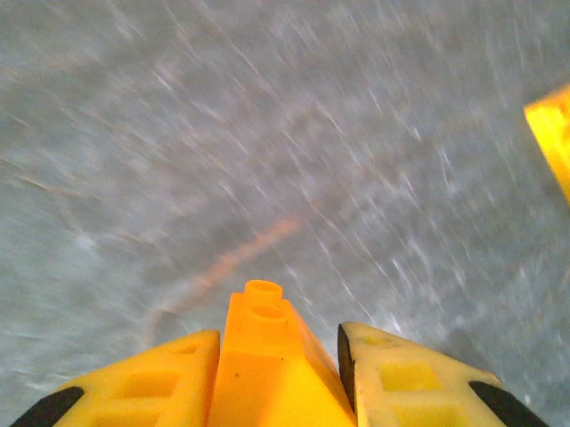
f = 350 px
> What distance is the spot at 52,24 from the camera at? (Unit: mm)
146 millimetres
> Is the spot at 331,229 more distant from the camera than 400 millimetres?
Nope
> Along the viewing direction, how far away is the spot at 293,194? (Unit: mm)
161 millimetres
